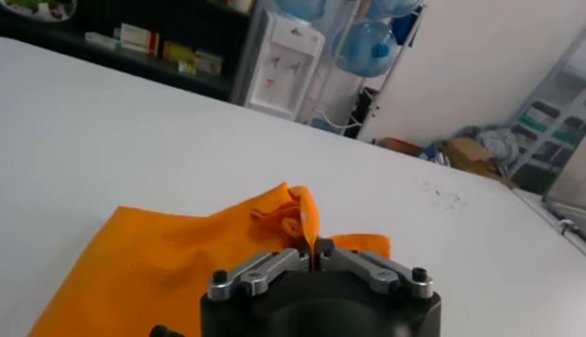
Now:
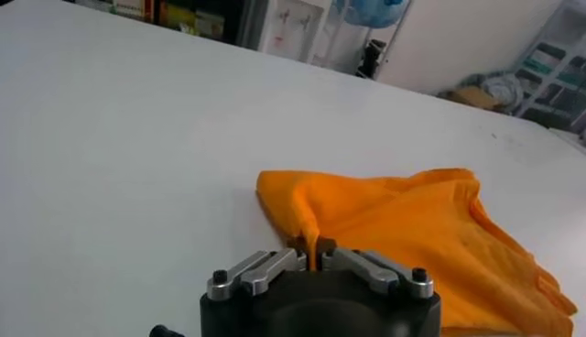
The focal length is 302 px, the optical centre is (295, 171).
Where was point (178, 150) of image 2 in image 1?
[49, 190]
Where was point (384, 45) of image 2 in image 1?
[376, 92]
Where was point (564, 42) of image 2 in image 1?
[558, 102]
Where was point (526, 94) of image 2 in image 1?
[521, 150]
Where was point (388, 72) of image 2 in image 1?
[380, 119]
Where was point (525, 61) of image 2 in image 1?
[521, 118]
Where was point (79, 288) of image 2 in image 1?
out of view
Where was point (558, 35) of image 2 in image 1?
[552, 95]
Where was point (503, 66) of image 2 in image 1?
[499, 120]
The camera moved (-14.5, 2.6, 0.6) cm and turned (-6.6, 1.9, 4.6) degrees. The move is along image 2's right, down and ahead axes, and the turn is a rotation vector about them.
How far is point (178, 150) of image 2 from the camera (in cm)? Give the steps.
Same point in image 1: (49, 190)
Lens distortion: small
Corrected for the turn = (49, 190) rotated by (6.6, -1.9, -4.6) degrees = (34, 176)
Disparity in x = 34 - 178 = -144 px
Pixels from centre = 34 - 295 = -261 px
Depth = (focal length × move right - pixels from centre × move ahead) / disparity = (302 × (-14.5) - (-261) × 0.6) / (-144) = (-4379 - (-156.6)) / (-144) = -4222.4 / (-144) = 29.3 cm
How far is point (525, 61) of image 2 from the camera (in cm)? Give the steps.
Same point in image 1: (521, 118)
Lens distortion: small
Corrected for the turn = (521, 118) rotated by (6.6, -1.9, -4.6) degrees = (506, 65)
Disparity in x = 506 - 525 = -19 px
Pixels from centre = 506 - 295 = 211 px
Depth = (focal length × move right - pixels from centre × move ahead) / disparity = (302 × (-14.5) - 211 × 0.6) / (-19) = (-4379 - 126.6) / (-19) = -4505.6 / (-19) = 237.1 cm
